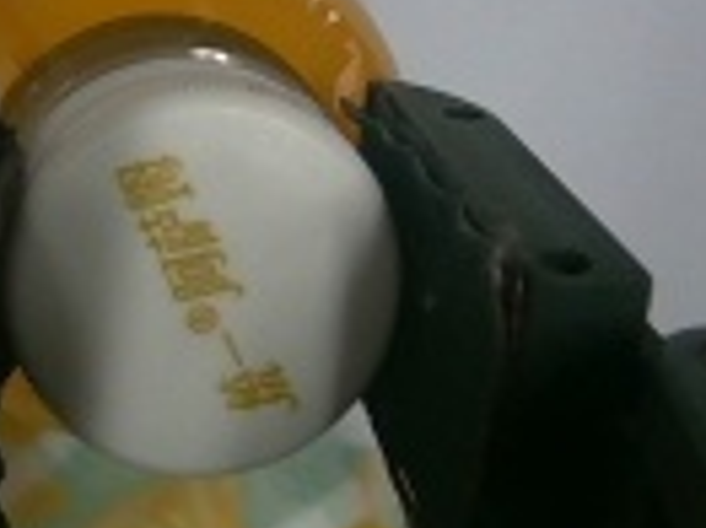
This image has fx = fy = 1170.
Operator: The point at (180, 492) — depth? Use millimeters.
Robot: 213
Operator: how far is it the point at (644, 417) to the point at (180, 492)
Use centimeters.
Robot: 14.4
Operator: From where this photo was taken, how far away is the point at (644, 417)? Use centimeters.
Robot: 8.1
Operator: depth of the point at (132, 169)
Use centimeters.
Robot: 8.7
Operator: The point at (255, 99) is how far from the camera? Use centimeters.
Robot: 8.9
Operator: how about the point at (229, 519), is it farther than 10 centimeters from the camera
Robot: yes
